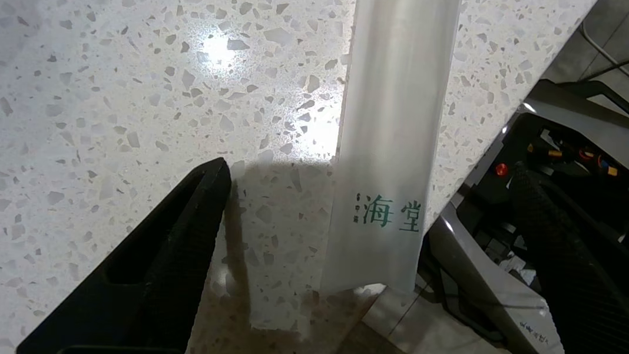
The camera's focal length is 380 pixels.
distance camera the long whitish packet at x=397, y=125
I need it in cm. 11.4cm
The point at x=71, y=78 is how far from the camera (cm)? 13.1cm
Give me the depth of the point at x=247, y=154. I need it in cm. 13.2cm
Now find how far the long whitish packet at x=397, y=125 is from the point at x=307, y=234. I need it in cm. 4.9cm
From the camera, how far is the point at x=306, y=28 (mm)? 134mm
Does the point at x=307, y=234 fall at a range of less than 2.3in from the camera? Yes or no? no
